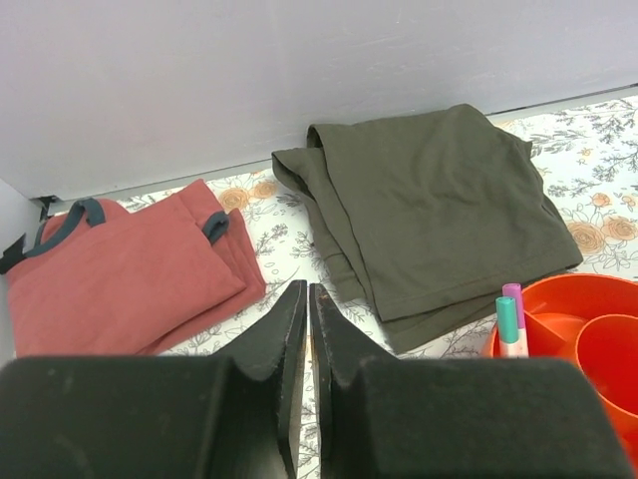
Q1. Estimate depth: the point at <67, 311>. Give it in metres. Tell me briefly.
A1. 0.391m.

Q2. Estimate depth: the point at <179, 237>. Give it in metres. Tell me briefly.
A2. 0.427m.

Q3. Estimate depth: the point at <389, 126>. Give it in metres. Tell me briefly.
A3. 0.480m.

